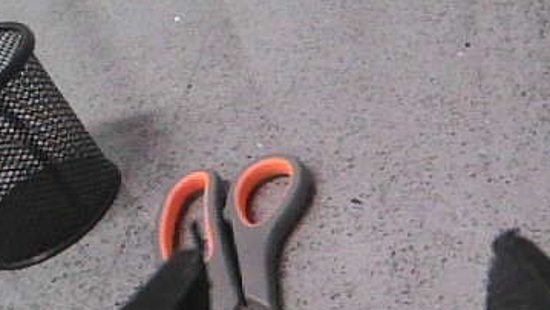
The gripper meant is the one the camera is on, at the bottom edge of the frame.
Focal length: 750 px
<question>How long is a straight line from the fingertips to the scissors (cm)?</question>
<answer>22.2</answer>
